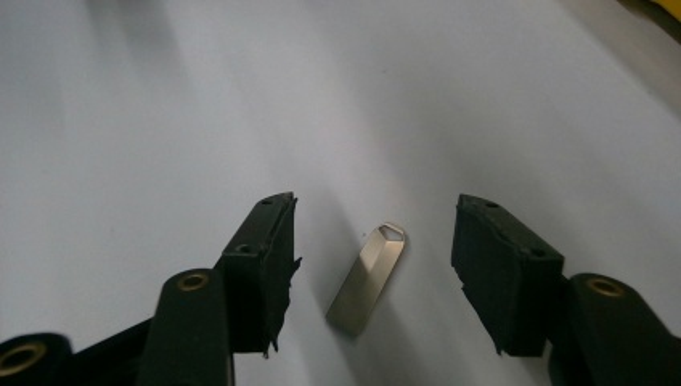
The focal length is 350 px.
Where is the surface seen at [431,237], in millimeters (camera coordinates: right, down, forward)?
(32, 16, 123)

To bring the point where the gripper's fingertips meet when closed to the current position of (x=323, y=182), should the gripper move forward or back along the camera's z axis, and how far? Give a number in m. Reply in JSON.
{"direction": "forward", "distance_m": 0.022}

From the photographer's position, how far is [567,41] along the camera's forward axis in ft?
0.494

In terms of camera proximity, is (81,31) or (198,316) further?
(81,31)

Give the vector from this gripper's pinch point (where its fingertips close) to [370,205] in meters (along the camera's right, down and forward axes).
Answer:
(0.002, -0.002, 0.017)

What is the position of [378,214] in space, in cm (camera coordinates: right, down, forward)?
(1.4, 0.8, 12.8)

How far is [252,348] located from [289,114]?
101mm

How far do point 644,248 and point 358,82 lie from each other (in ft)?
0.393

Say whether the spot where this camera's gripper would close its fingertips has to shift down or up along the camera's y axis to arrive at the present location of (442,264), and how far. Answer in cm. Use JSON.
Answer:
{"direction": "down", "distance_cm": 1.8}

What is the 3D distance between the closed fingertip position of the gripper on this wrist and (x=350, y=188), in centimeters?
2.2

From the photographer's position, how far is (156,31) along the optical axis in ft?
0.573

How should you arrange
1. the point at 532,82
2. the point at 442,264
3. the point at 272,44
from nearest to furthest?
the point at 442,264 < the point at 532,82 < the point at 272,44

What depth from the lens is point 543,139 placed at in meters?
0.134

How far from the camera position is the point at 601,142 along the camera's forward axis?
131 millimetres

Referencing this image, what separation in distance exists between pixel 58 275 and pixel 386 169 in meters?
0.129

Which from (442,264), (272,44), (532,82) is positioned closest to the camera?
(442,264)

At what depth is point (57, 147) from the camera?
15.2 cm

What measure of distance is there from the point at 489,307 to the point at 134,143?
149 millimetres

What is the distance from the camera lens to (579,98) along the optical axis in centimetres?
13.9

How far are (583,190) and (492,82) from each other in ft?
0.181

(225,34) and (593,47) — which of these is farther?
(225,34)

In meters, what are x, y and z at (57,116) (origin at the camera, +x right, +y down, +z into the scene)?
(-0.130, -0.035, 0.159)

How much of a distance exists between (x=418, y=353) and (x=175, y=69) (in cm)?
15.8

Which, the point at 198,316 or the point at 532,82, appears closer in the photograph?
the point at 198,316

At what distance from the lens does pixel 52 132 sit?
0.511 ft

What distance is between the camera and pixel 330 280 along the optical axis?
120mm

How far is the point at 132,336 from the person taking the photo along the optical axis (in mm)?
62
